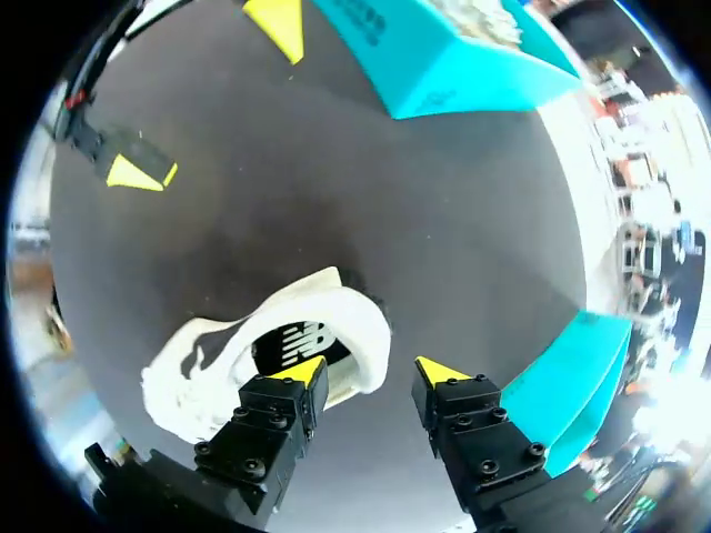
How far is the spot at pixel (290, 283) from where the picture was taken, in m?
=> Depth: 0.215 m.
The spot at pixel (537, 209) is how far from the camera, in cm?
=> Looks like 28.5 cm.
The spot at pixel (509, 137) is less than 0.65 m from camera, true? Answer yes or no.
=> Yes
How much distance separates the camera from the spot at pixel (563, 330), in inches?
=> About 13.0 in from the camera.
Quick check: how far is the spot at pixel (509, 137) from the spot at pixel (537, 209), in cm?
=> The distance is about 11.9 cm.
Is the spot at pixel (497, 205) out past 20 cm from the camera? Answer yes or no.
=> Yes
